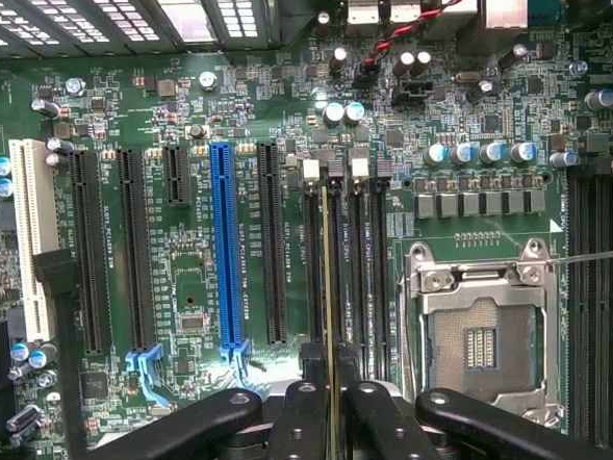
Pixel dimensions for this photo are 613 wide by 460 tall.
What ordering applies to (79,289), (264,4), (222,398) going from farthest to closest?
(79,289) → (264,4) → (222,398)

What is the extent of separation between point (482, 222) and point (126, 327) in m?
0.174

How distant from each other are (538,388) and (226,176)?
0.178 meters

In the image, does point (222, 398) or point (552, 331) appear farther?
point (552, 331)

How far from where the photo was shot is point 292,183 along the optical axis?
0.188 metres

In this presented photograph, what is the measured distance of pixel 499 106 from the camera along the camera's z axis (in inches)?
7.46

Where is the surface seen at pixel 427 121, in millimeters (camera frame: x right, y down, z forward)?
(56, -50, 189)

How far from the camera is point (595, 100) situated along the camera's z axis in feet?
0.610

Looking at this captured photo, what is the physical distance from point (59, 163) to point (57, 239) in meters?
0.034

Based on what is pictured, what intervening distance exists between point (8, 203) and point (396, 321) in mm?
183

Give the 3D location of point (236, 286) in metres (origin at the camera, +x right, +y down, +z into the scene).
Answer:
(-0.031, 0.026, 0.185)

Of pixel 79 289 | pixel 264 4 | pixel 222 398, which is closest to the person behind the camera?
pixel 222 398

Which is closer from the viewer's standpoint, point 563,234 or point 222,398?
point 222,398

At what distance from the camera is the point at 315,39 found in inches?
7.29

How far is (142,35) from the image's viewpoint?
0.165 metres

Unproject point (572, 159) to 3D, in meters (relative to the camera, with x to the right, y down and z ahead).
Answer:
(0.122, -0.032, 0.185)

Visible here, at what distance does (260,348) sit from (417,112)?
0.132 m

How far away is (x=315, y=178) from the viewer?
0.559 feet

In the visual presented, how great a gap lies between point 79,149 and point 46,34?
4.7 centimetres

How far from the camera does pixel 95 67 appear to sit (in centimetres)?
18.3

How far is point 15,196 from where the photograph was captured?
171 millimetres

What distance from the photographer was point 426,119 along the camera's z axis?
0.189 m
